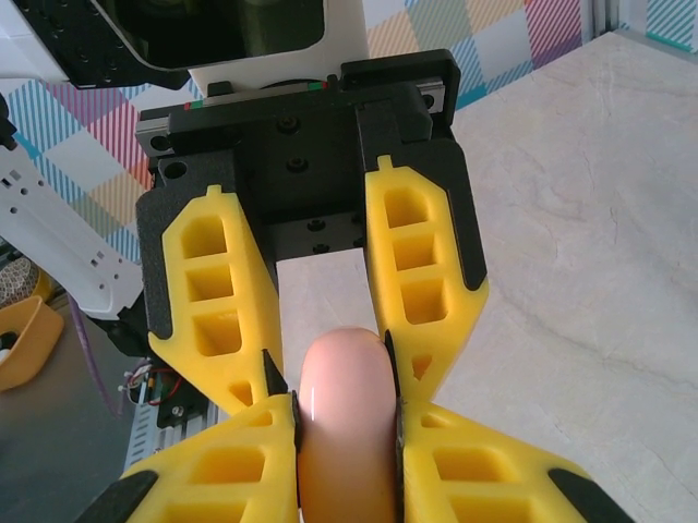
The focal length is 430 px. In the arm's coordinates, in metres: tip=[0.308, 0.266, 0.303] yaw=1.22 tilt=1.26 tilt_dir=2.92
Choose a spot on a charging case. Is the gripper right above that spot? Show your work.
Charging case: at (347, 436)
Where the gripper would land: (350, 424)
Offset right in the picture ≈ 0.004 m
Offset up in the picture ≈ -0.008 m
Picture right, in the arm's axes = (cos(yaw), sin(yaw)) = (cos(1.22), sin(1.22)) = (0.344, 0.939)
Picture up, in the arm's axes = (-sin(yaw), cos(yaw)) = (-0.939, 0.344)
Move = offset right × picture right + offset up × picture up = 0.004 × (0.344, 0.939) + (-0.008) × (-0.939, 0.344) = (0.009, 0.001) m
Goal = tip + move = (0.308, 0.266) + (0.009, 0.001) = (0.317, 0.267) m
Distance to move = √(0.009² + 0.001²) = 0.009 m
Lined up (within 0.02 m)? 0.009 < 0.02, so yes
